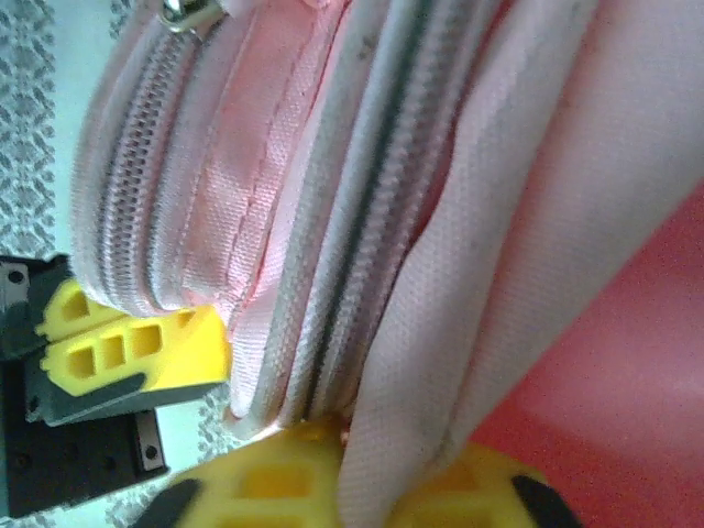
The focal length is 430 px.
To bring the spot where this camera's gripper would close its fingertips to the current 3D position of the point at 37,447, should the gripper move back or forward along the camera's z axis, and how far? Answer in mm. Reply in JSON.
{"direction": "forward", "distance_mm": 54}

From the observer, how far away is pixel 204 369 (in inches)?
5.54

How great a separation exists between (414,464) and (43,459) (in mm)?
148

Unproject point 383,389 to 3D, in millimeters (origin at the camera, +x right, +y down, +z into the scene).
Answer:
(5, 18, 65)

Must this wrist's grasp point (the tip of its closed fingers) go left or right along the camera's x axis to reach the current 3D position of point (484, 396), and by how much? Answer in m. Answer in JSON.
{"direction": "right", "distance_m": 0.020}

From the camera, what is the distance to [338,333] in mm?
71

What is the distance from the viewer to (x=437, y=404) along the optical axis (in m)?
0.064

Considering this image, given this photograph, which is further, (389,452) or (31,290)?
(31,290)

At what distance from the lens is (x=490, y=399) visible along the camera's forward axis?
0.067 m

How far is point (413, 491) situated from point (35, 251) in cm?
68.4

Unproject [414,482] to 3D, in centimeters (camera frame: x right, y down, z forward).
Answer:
(0.9, 3.1, 6.3)

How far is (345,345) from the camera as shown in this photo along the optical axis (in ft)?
0.237

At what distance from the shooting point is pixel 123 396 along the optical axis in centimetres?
13.6

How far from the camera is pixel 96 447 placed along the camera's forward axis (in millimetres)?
164

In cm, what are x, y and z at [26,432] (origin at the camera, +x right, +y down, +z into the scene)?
(-11.1, 5.6, 14.7)

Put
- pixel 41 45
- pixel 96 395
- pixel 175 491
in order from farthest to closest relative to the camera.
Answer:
pixel 41 45
pixel 96 395
pixel 175 491

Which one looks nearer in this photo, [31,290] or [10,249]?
[31,290]

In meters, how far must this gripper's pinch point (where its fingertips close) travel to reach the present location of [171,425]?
0.684

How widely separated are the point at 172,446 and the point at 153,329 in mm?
639

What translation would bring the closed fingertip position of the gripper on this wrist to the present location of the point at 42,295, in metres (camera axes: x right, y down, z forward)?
(-0.112, -0.026, 0.060)

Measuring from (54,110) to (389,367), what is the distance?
2.270 feet

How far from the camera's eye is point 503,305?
0.211ft

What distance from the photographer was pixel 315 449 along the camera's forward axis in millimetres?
73

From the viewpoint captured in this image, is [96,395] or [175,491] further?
[96,395]

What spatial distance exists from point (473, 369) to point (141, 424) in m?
0.169

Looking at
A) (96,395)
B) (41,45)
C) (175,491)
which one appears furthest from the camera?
(41,45)

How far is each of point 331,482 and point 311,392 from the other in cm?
1.7
